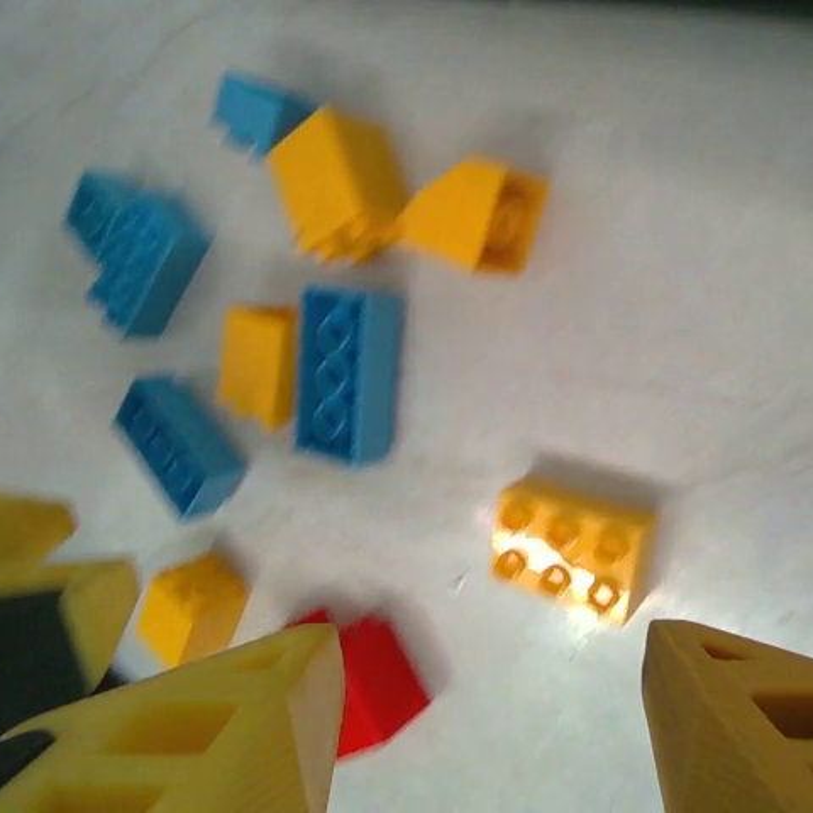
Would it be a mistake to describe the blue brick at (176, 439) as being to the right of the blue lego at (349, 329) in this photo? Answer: Yes
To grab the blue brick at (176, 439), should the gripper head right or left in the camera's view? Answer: Left
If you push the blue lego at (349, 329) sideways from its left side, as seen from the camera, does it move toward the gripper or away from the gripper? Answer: Toward the gripper
